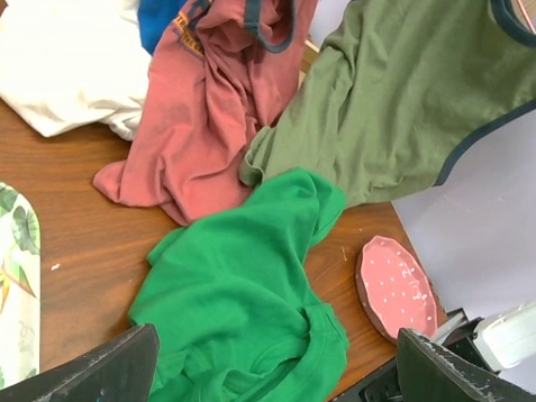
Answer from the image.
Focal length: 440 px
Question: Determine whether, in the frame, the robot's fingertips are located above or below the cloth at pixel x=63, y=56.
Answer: below

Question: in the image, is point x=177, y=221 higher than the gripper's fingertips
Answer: yep

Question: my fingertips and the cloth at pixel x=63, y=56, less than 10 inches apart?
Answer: nope

